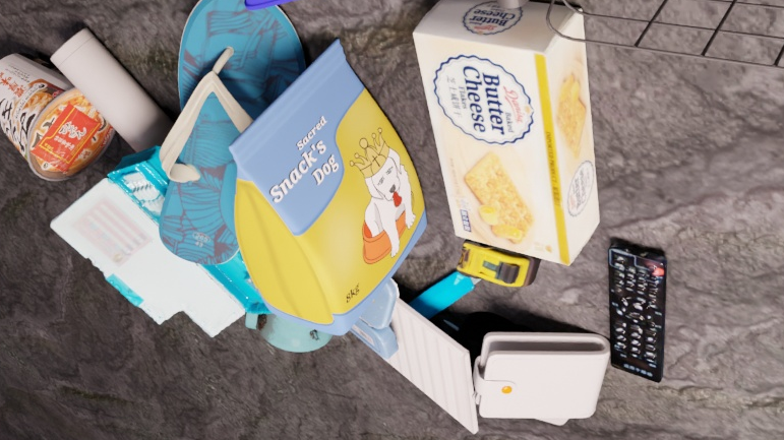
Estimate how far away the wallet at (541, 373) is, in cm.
87.4
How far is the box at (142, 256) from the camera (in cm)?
100.2
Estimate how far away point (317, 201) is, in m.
0.752
